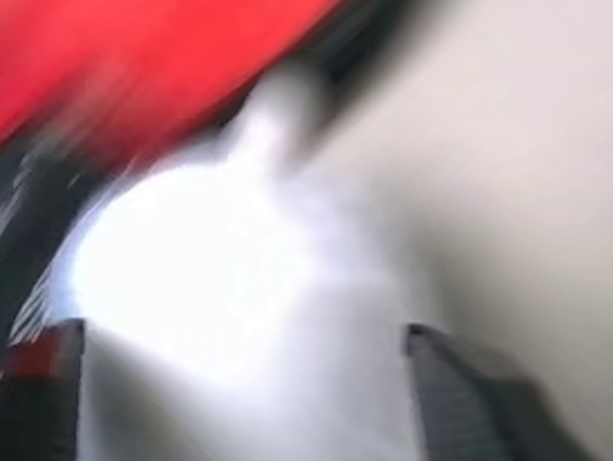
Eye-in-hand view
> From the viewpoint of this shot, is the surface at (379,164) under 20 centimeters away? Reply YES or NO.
NO
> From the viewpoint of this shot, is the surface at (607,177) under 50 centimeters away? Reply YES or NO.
YES
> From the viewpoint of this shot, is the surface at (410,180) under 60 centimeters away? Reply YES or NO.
YES
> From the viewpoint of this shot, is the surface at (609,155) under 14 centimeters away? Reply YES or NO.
NO
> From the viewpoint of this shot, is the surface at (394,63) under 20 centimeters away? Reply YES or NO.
NO
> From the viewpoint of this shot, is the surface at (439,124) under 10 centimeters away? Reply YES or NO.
NO
